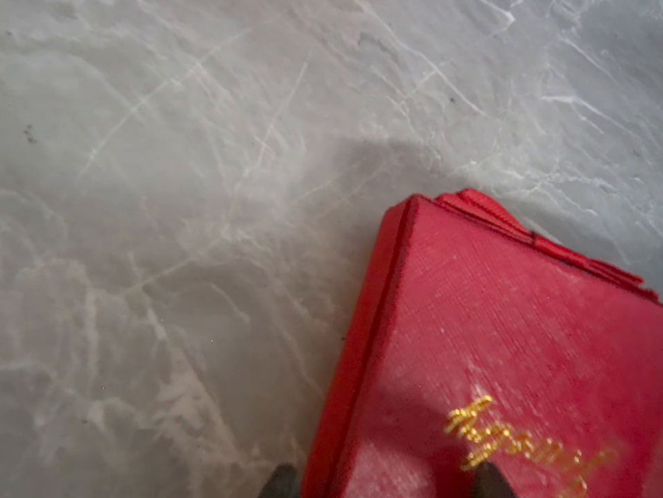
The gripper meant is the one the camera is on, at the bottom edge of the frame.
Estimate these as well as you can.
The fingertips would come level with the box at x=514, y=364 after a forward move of 1.7 centimeters.
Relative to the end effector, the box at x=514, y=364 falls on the right.
